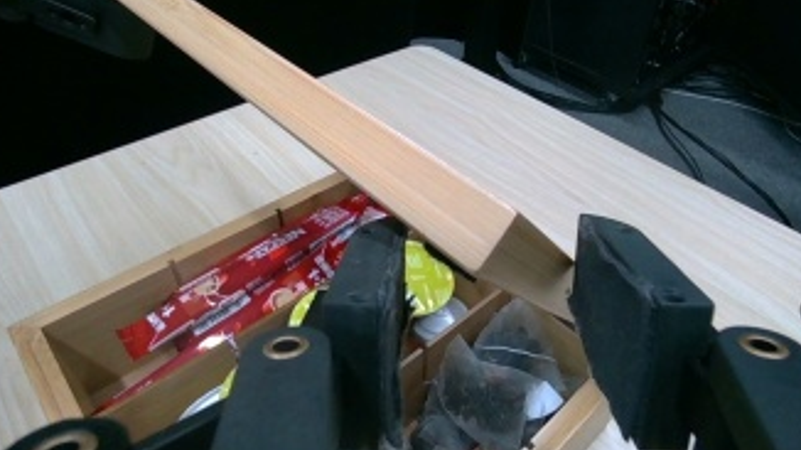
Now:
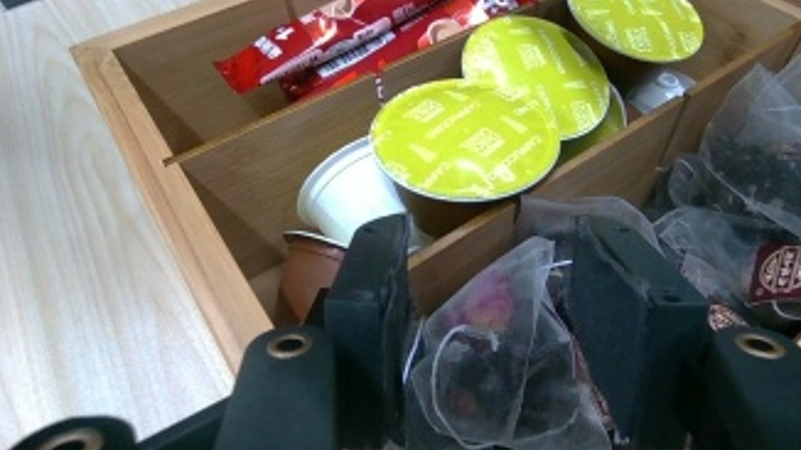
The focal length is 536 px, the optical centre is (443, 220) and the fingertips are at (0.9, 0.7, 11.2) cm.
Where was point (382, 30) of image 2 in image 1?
[239, 297]
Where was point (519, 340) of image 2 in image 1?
out of view
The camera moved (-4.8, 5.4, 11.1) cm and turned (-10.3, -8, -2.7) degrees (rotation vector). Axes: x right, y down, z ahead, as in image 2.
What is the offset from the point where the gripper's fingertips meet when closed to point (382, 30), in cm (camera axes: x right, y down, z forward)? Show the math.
Match in image 1: (239, 297)
Lens distortion: small
Corrected for the turn = (239, 297) rotated by (10.3, 8, 2.7) degrees = (321, 191)
Parallax in y = 191 - 30 = 161 px
Pixels from centre = 191 - 220 = -29 px
Depth = (focal length · move down - pixels from centre · move ahead) / parallax = (536 · 5.4 - (-29) · 11.1) / 161 = (2894.4 - (-321.9)) / 161 = 3216.3 / 161 = 20.0 cm
Right of the camera = (x - centre x) · depth / focal length = (382 - 443) · 20.0 / 536 = -2.3 cm
Down from the camera = (y - centre y) · depth / focal length = (30 - 220) · 20.0 / 536 = -7.1 cm
Offset = (right, down, depth) - fingertips = (-2.3, -7.1, 20.0) - (0.9, 0.7, 11.2) = (-3.2, -7.8, 8.8) cm
Between the fingers? no
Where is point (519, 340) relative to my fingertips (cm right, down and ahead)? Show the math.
Match in image 1: out of view, so can't triangulate
Depth ≈ 11.8 cm
Right of the camera = (x - centre x) · depth / focal length = (519 - 443) · 11.8 / 536 = 1.7 cm
Down from the camera = (y - centre y) · depth / focal length = (340 - 220) · 11.8 / 536 = 2.6 cm
Offset = (right, down, depth) - fingertips = (1.7, 2.6, 11.8) - (0.9, 0.7, 11.2) = (0.8, 1.9, 0.6) cm
Between the fingers? no
